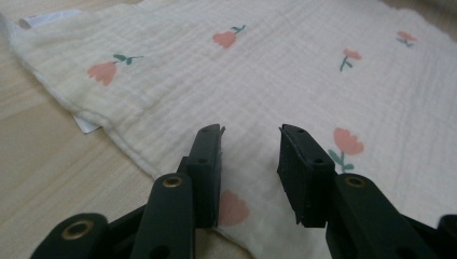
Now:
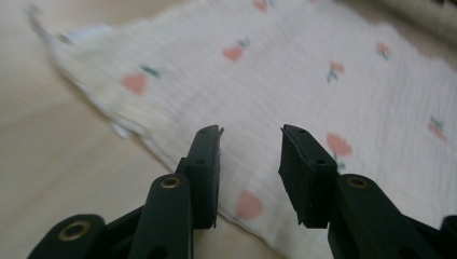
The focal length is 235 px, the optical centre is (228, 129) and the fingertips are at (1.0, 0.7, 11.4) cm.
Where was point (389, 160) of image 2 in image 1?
[413, 159]
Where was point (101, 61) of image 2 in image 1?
[65, 47]
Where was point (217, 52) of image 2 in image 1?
[205, 38]
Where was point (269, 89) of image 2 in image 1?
[268, 77]
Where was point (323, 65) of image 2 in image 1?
[335, 52]
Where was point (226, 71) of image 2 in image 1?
[215, 58]
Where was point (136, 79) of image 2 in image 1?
[106, 67]
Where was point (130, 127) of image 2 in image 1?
[94, 119]
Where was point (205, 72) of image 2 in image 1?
[190, 60]
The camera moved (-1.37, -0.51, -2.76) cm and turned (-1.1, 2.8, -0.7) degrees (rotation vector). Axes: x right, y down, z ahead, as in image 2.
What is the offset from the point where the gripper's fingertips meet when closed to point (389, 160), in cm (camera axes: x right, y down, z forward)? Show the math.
Same point in image 1: (413, 159)
Lens distortion: small
Corrected for the turn = (413, 159) rotated by (1.1, -2.8, 0.7) degrees = (394, 156)
Disparity in x = 394 - 389 = 5 px, too small to triangulate
Depth by eye ≈ 17.4 cm
Right of the camera ≈ 12.1 cm
Down from the camera ≈ 2.3 cm
From the fingertips = (right, down, depth) - fingertips = (12.1, 2.3, 17.4) - (1.0, 0.7, 11.4) = (11.1, 1.6, 6.0) cm
Would the fingertips close on that exact spot? no
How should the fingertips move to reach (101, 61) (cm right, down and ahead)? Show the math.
Same point in image 1: (65, 47)
Lens distortion: small
Corrected for the turn = (65, 47) rotated by (1.1, -2.8, 0.7) degrees = (47, 37)
Disparity in x = 47 - 101 = -54 px
Pixels from centre = 47 - 228 = -181 px
Depth = (focal length × move right - pixels from centre × move ahead) / disparity = (235 × (-1.37) - (-181) × (-2.76)) / (-54) = (-321.95 - 499.56) / (-54) = -821.51 / (-54) = 15.2 cm
Right of the camera = (x - centre x) × depth / focal length = (101 - 228) × 15.2 / 235 = -8.2 cm
Down from the camera = (y - centre y) × depth / focal length = (61 - 129) × 15.2 / 235 = -4.4 cm
From the fingertips = (right, down, depth) - fingertips = (-8.2, -4.4, 15.2) - (1.0, 0.7, 11.4) = (-9.2, -5.1, 3.8) cm
Would the fingertips close on that exact spot? no
